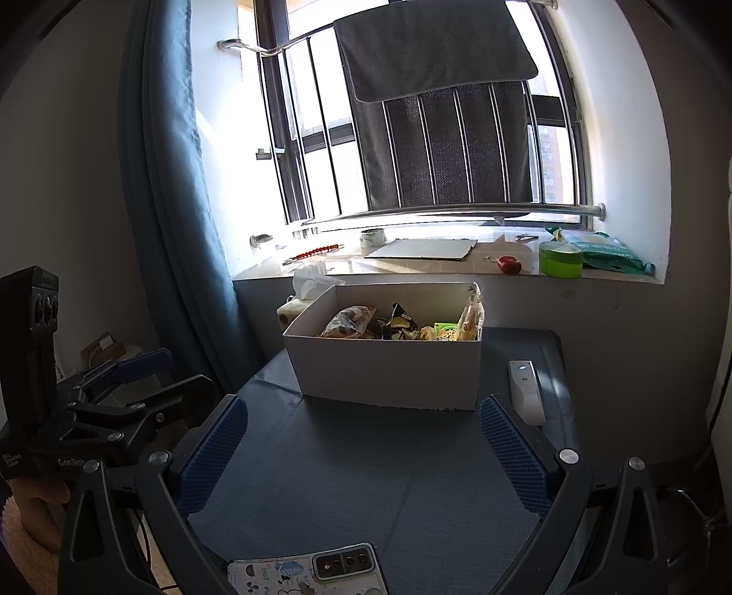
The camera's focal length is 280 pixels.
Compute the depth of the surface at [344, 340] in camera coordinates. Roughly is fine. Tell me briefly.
The depth of the surface at [344, 340] is 37 centimetres.
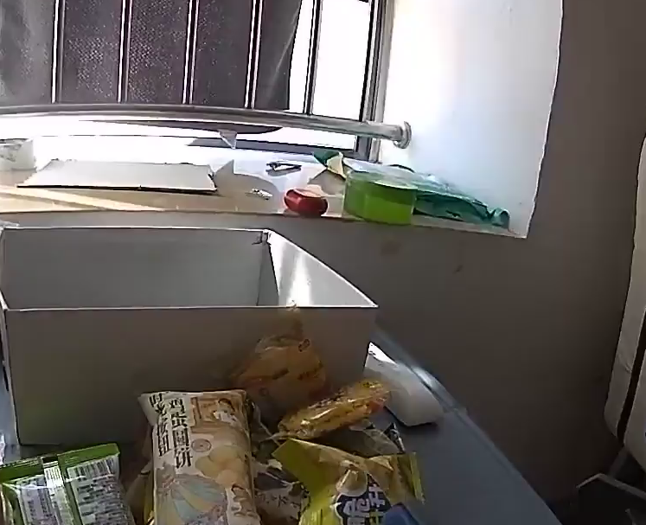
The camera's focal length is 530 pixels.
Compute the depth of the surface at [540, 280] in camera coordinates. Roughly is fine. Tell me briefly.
The depth of the surface at [540, 280] is 89 centimetres.
